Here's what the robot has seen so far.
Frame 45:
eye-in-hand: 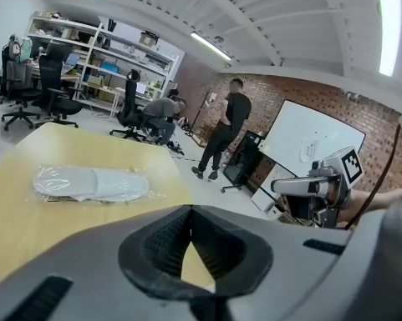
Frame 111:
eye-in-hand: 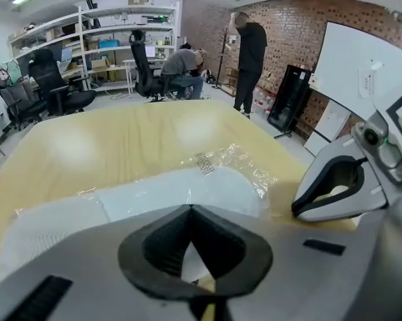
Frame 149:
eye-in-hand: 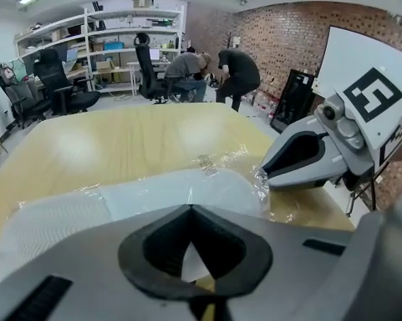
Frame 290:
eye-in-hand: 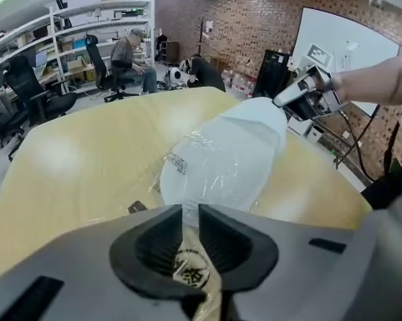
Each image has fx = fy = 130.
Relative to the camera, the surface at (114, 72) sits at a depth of 1.2 meters.
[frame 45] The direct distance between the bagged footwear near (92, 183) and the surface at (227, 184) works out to 2.3 meters.
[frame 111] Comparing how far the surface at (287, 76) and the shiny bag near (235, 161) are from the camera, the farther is the surface at (287, 76).
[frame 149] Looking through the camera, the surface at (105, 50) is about 1.5 meters away.
